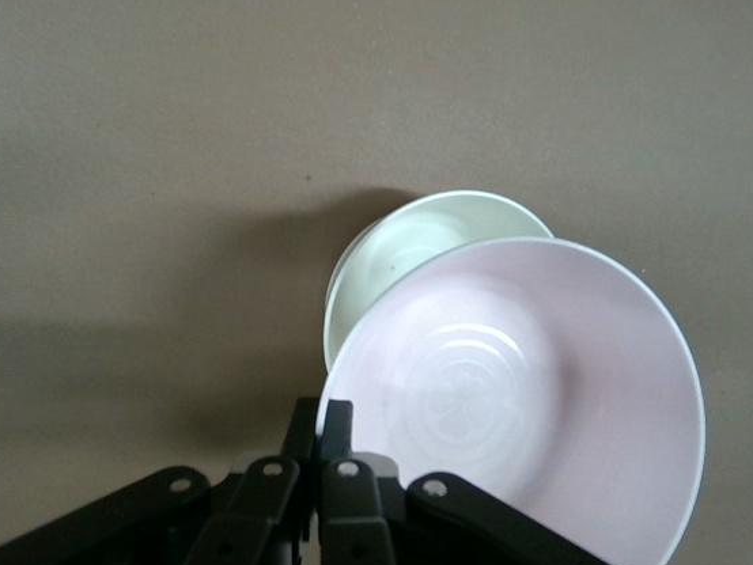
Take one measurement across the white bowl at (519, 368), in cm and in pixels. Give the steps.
Actual span ≈ 10.6 cm
Edges: (365, 314), (703, 448)
Apparent span = √((703 − 365)² + (448 − 314)²) = 364 px
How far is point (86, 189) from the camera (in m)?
0.213
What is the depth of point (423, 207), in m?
0.240
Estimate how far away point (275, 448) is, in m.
0.251
